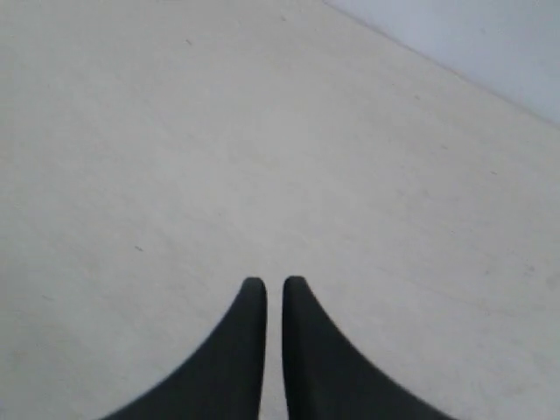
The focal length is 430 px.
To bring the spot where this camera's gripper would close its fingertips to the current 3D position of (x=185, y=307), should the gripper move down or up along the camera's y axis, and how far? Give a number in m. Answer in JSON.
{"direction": "down", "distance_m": 0.039}

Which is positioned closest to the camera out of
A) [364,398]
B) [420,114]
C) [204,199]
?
[364,398]

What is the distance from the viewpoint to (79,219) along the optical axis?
0.296 meters

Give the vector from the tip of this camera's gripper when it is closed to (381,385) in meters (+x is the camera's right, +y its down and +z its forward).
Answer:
(0.017, -0.002, -0.052)

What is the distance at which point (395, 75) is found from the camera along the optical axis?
15.96 inches

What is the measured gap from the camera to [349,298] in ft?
0.907

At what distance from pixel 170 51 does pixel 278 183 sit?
17.2cm

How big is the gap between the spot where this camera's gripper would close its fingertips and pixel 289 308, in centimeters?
2.4

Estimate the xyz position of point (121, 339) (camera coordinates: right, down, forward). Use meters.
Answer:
(-0.093, 0.086, 0.256)

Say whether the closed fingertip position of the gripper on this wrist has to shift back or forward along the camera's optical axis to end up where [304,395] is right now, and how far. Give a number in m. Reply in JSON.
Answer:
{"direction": "back", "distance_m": 0.055}

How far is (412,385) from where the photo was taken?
9.82 inches

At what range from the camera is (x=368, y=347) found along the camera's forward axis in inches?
10.24

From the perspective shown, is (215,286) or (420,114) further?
(420,114)

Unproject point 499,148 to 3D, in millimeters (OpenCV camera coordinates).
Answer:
(183, -37, 361)

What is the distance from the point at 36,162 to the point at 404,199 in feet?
0.895

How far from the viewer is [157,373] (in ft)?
0.810

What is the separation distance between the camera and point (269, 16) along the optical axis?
0.439 m

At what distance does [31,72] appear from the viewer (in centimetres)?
36.4

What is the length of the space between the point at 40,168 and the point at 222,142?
13.3 cm

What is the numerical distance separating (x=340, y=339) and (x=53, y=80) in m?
0.362

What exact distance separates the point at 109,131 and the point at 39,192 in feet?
0.223

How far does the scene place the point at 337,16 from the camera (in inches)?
17.68

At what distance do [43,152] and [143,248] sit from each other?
113 millimetres

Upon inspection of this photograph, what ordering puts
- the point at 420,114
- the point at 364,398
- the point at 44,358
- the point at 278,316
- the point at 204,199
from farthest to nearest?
the point at 420,114, the point at 204,199, the point at 44,358, the point at 278,316, the point at 364,398

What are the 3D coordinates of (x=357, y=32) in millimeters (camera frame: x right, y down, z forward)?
(79, -161, 437)

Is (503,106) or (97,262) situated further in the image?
(503,106)
